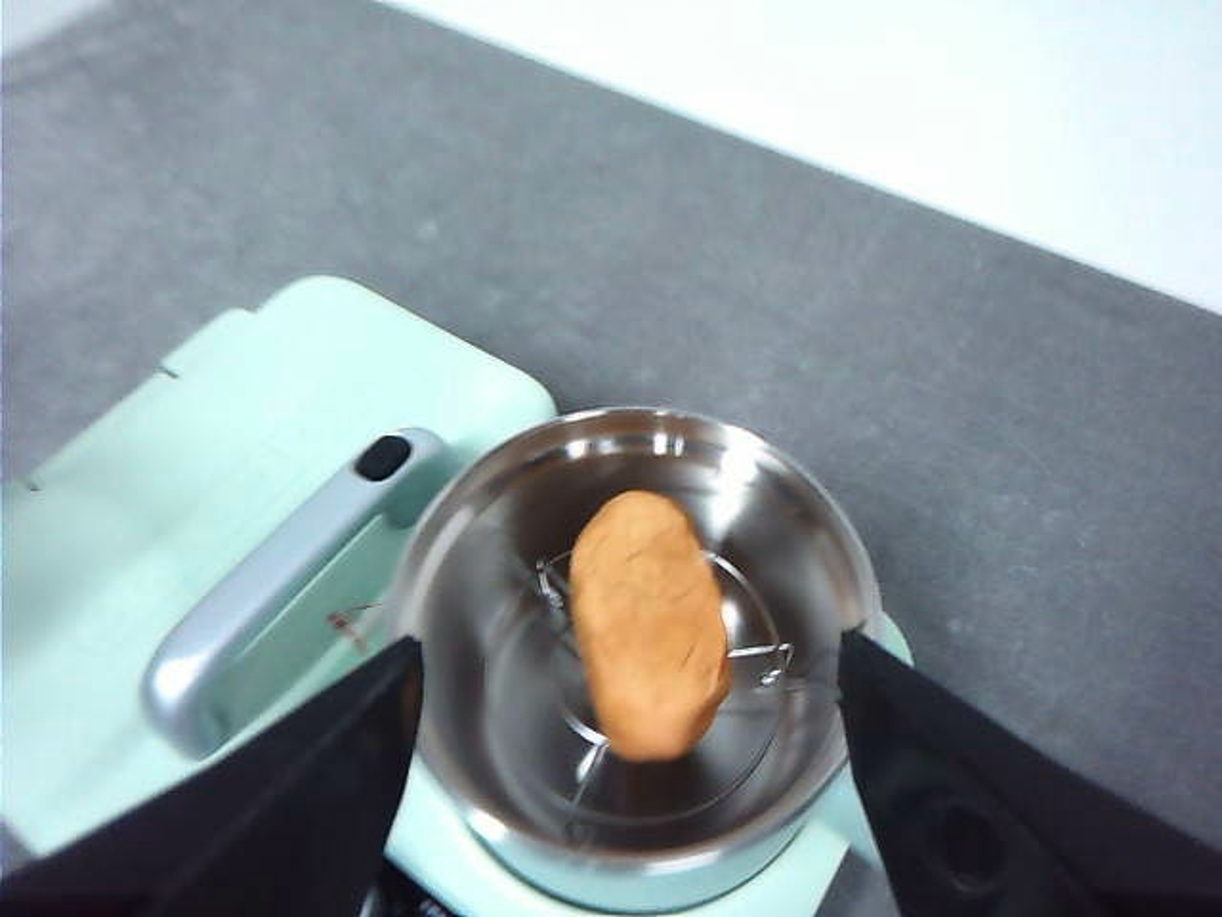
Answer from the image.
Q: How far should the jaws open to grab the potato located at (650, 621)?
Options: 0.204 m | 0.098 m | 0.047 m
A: 0.047 m
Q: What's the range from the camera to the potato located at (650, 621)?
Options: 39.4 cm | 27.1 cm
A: 27.1 cm
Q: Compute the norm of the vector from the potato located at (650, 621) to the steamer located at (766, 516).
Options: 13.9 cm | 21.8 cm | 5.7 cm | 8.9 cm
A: 5.7 cm
